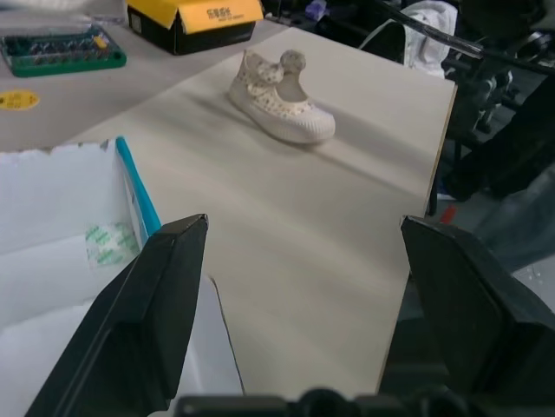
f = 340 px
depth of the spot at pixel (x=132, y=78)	19.0 in
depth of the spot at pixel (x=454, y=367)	2.8 in
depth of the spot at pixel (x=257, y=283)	11.0 in
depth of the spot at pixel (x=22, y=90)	16.2 in
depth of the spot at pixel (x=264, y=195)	14.1 in
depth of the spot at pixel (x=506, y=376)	2.5 in
